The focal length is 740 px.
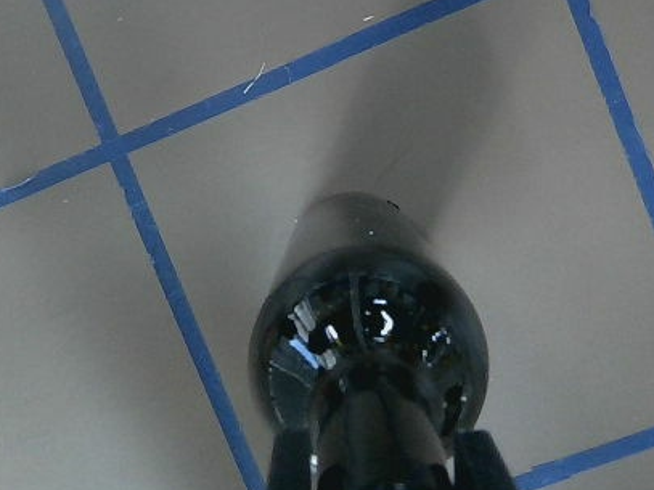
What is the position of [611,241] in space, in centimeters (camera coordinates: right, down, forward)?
(14.0, -0.2, 36.6)

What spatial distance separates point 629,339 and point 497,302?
6.7cm

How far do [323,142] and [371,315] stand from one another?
0.573 ft

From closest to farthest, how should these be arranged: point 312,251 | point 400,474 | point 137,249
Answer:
point 400,474, point 312,251, point 137,249

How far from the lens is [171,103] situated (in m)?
0.38

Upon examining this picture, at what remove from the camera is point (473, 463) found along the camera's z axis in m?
0.15

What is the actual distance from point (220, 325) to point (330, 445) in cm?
23.0

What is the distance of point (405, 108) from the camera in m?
0.36

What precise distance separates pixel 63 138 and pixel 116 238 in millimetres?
58

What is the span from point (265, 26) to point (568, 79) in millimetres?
151

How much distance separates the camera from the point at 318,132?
37.1 centimetres

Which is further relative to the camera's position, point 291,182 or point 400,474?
point 291,182

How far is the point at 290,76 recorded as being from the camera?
368 millimetres

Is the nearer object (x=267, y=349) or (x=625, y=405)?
(x=267, y=349)

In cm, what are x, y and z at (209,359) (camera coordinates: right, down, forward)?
(-6.1, 5.9, 39.4)

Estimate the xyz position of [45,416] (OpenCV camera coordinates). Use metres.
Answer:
(-0.151, 0.092, 0.407)

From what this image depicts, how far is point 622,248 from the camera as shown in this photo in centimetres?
36.6

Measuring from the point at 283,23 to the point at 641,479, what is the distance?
29.3 cm

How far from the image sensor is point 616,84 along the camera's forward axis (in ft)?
1.16

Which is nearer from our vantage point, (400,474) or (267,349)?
(400,474)

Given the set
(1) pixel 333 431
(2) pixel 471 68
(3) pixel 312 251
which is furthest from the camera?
(2) pixel 471 68

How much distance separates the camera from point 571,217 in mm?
366

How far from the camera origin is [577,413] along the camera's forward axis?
0.38m
